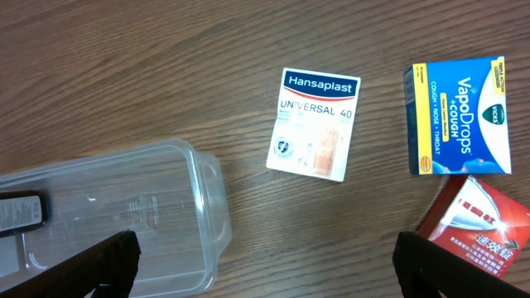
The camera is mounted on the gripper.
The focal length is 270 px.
How should I move — left/right, up/down — so the gripper aims at the blue box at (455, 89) (inches)?
Answer: 7.3 right and 0.6 up
What is the remaining forward travel for the fingers to reach the blue box (inches)?
Answer: 7.4
What's the straight-line gap from fingertip to the container at (146, 189) (inches)?
Answer: 11.1
